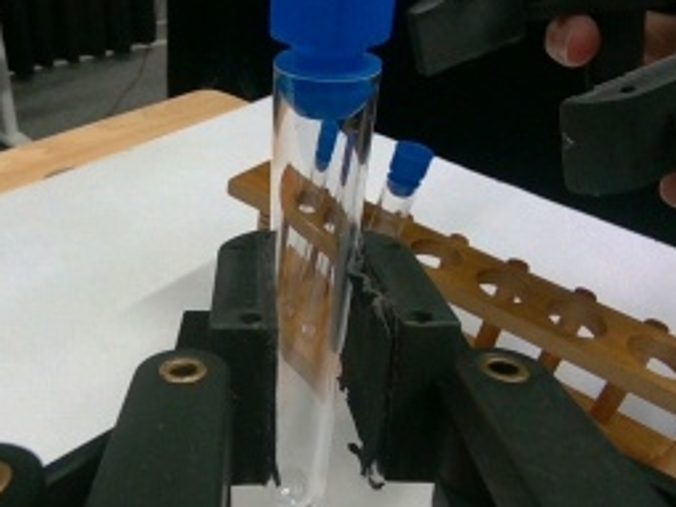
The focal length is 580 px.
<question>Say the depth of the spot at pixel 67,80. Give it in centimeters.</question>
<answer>213.4 centimetres</answer>
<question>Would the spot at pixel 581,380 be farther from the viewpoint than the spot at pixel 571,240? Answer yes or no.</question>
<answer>no</answer>
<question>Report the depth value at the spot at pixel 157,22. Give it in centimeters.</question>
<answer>256.2 centimetres</answer>
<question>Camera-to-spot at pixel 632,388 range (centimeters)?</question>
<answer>22.0 centimetres</answer>
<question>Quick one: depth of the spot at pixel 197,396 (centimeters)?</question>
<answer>6.5 centimetres</answer>
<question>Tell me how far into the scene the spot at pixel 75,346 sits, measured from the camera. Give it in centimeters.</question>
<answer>28.8 centimetres</answer>
